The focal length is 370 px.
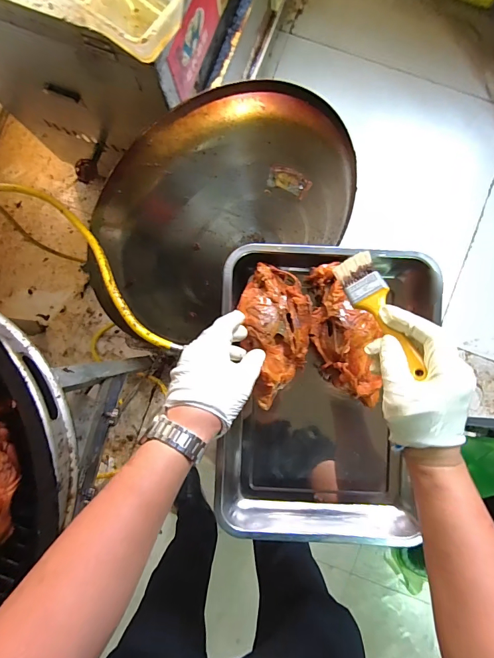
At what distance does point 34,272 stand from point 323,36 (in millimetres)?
1252

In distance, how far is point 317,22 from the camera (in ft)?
4.09

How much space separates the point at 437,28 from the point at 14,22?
1293 mm

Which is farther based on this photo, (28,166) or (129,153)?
(28,166)

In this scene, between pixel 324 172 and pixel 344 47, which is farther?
pixel 344 47

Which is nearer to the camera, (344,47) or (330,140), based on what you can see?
(330,140)

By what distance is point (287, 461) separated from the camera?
53.9cm

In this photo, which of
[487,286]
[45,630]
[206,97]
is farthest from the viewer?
[487,286]

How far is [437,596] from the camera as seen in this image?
0.34 metres

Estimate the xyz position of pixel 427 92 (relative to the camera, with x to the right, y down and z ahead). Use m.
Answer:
(0.616, -0.806, 1.272)

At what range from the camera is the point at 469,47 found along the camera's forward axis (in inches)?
47.67

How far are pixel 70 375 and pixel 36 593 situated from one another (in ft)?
1.33

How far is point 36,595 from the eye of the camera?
271mm

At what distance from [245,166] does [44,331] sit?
2.864 ft

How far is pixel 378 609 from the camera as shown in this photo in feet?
3.83

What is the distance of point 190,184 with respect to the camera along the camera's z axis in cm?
70.6

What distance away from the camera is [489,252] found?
1184 mm

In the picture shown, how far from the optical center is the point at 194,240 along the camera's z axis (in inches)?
30.88

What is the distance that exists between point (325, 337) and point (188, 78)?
51.1cm

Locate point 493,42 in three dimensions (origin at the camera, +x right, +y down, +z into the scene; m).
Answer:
(0.777, -0.907, 1.179)

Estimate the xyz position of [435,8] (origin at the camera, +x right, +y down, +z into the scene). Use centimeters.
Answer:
(61.1, -103.6, 120.8)

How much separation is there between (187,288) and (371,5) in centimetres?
116.2

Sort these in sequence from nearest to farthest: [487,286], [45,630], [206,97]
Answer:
[45,630], [206,97], [487,286]
